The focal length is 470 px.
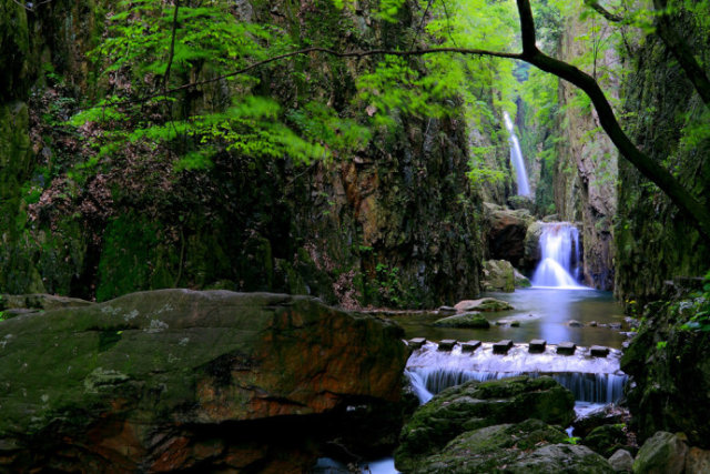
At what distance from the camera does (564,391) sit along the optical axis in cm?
658

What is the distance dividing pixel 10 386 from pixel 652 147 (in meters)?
12.8

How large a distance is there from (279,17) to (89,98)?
588 cm

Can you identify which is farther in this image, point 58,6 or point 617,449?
point 58,6

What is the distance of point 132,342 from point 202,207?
608 centimetres

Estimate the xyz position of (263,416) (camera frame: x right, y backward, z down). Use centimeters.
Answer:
(-85, -433, 166)

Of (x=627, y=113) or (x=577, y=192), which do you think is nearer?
(x=627, y=113)

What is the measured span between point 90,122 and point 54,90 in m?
0.92

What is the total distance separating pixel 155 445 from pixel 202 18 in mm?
6815

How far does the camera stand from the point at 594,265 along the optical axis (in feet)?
89.6

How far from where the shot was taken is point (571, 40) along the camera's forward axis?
30625mm

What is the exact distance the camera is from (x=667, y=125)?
1027 cm

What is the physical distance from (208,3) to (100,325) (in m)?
8.63

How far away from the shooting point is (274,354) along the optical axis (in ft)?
14.6

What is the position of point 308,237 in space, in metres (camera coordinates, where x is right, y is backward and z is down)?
(-1.41, -14.30, 0.00)

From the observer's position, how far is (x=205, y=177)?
34.4 ft

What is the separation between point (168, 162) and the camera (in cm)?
1009

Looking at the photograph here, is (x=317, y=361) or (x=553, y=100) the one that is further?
(x=553, y=100)

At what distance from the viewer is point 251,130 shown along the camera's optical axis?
10.1 meters

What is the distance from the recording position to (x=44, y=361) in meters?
4.46

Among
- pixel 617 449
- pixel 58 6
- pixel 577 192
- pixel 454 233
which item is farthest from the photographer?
pixel 577 192

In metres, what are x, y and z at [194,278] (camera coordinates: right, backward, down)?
(-3.33, -9.72, 0.85)

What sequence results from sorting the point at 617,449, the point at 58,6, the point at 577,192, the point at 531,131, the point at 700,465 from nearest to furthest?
the point at 700,465, the point at 617,449, the point at 58,6, the point at 577,192, the point at 531,131
